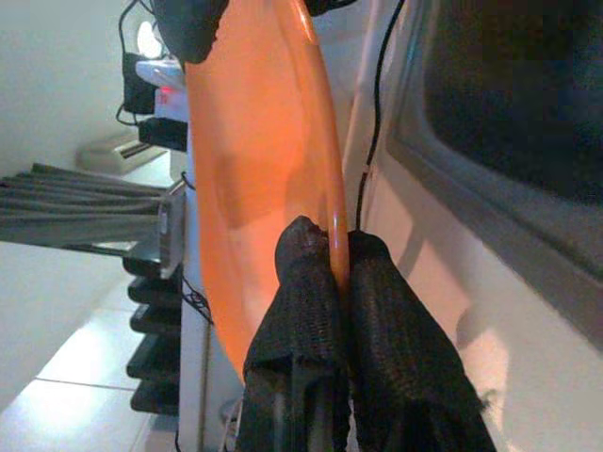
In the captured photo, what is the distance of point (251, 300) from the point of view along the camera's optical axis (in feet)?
0.706

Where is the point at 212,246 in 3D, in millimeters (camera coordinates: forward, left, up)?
(255, 62, -11)

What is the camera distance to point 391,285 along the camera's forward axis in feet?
0.230

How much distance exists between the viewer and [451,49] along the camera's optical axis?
13.14 inches

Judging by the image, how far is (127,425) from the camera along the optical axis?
0.785 m

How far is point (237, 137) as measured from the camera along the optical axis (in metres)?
0.201

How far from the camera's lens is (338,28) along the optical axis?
0.418m

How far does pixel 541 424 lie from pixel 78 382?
3.214 ft

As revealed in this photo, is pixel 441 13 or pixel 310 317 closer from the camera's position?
pixel 310 317

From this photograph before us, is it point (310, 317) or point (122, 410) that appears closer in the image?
point (310, 317)

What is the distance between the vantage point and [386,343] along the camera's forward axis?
0.061 metres

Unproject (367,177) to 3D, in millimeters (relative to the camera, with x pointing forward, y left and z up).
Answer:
(462, -77, 65)

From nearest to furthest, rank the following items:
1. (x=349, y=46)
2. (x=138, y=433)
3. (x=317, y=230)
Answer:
(x=317, y=230) → (x=349, y=46) → (x=138, y=433)

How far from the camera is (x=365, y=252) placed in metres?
0.080

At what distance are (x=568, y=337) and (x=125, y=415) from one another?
0.896 meters

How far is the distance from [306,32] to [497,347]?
155 mm

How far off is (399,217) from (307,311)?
29.2 cm
